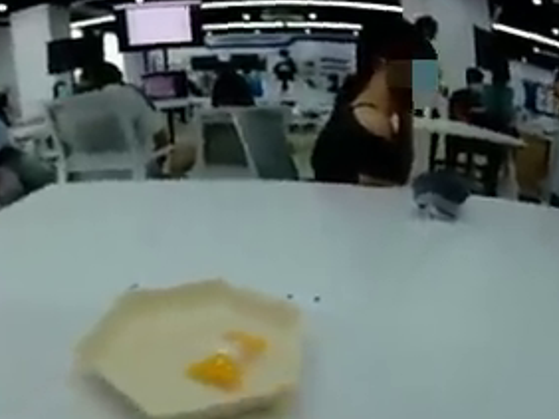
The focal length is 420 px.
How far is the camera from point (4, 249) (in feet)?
2.046

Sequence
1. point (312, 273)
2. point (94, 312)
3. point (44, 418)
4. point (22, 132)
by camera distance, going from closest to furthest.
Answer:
point (44, 418) → point (94, 312) → point (312, 273) → point (22, 132)

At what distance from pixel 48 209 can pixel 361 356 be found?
76.0cm

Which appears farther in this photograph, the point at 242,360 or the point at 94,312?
the point at 94,312

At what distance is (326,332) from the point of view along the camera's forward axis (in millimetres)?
433

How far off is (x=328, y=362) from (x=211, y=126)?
1.555 m

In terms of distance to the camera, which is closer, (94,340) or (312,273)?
(94,340)

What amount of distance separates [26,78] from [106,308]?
20.238ft

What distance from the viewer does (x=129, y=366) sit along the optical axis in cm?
35.0

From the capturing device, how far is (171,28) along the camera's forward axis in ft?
8.690

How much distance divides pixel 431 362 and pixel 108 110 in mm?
1732

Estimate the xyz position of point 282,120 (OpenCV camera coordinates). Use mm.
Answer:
(23, -355, 1665)

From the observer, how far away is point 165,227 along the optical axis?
28.51 inches

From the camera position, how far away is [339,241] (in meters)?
0.687

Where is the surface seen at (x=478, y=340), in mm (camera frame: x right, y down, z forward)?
(237, 133, 428)

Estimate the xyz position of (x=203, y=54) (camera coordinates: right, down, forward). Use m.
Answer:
(-1.013, -2.342, 5.962)

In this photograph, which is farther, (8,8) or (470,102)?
(8,8)

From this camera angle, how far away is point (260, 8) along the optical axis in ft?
19.967

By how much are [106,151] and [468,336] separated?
178.0 centimetres

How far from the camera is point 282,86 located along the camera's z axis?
241.32 inches

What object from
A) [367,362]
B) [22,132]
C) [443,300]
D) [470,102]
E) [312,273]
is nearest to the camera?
[367,362]

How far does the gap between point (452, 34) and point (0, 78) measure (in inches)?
255.43

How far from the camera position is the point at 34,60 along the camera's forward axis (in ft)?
16.810
